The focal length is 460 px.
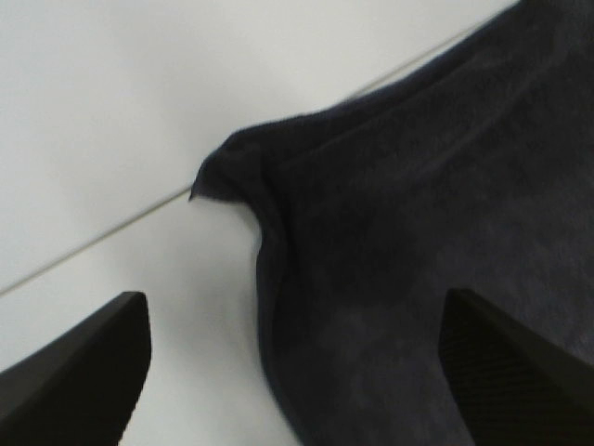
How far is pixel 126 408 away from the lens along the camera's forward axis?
10.6 centimetres

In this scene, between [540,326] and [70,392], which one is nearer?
[70,392]

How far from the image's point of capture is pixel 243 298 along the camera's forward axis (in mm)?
259

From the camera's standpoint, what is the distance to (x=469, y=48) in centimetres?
30.0

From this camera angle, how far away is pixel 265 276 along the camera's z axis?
0.856 feet

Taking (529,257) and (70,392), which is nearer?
(70,392)

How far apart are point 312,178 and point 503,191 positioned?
0.113m

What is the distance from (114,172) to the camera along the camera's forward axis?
28.0 cm

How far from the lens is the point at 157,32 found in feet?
0.998

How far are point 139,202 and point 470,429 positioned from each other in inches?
8.71

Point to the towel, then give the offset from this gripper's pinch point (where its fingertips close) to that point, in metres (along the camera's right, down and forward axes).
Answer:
[418,232], offset (0.072, -0.014, 0.146)

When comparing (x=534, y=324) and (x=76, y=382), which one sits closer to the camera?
(x=76, y=382)

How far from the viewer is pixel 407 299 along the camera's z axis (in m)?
0.256

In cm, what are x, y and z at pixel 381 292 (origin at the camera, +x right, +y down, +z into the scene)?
(4.9, 5.0, 25.8)

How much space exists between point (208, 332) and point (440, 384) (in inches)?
5.01

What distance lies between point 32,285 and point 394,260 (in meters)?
0.207

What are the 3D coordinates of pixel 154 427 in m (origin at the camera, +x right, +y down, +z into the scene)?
(-0.074, 0.118, 0.243)

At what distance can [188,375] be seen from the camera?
0.249m
